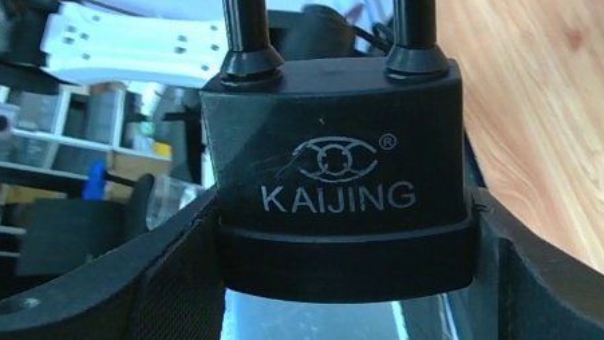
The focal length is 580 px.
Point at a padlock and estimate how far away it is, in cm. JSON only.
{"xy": [332, 131], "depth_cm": 10.9}
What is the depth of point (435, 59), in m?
0.112
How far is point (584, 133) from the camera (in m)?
0.369
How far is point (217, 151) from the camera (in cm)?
11.5
